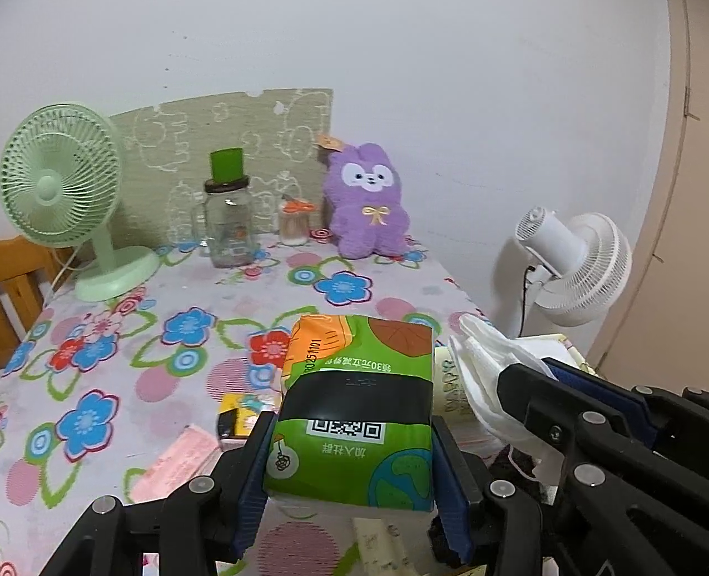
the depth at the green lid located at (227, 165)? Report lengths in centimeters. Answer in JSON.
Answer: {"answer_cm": 46.1}
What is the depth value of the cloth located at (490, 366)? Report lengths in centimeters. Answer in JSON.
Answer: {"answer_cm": 12.8}
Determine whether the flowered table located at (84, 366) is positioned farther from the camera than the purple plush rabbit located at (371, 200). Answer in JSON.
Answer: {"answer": false}
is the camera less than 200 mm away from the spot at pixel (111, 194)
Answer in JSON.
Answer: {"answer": false}
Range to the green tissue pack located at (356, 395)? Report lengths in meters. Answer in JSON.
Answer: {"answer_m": 0.103}
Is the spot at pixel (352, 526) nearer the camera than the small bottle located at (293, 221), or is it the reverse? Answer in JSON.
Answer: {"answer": "spot at pixel (352, 526)"}
